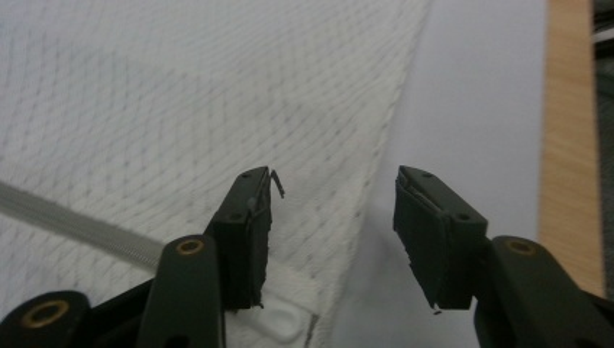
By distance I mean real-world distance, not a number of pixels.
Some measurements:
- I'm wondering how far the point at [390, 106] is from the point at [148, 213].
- Approximately 11.3 cm
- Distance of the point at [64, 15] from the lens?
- Approximately 16.2 cm
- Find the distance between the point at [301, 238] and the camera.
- Approximately 10.5 cm
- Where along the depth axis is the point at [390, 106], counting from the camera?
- Approximately 14.9 cm
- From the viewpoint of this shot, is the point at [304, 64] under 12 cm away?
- No
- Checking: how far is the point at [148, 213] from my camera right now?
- Approximately 11.0 cm
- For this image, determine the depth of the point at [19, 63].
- Approximately 14.8 cm
